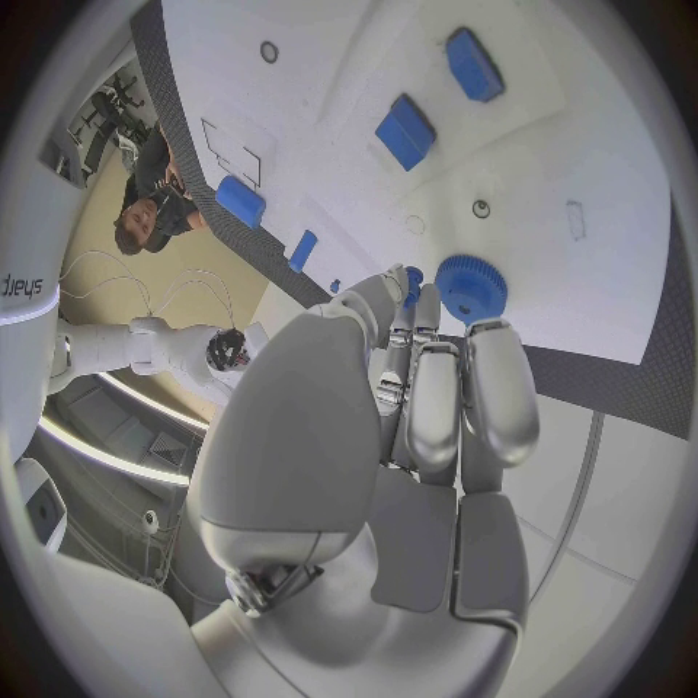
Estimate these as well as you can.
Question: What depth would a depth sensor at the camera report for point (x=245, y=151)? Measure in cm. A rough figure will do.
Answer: 11 centimetres

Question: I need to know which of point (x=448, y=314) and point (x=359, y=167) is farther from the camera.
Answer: point (x=448, y=314)

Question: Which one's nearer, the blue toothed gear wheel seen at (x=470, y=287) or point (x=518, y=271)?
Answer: point (x=518, y=271)

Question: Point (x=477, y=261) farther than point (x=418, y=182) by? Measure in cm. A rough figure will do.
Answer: 2 centimetres

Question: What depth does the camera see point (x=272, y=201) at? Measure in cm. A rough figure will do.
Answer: 19 centimetres

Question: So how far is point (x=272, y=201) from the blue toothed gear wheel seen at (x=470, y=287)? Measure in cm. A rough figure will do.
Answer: 22 centimetres

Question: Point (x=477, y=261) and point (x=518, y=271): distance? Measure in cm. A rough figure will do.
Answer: 3 centimetres

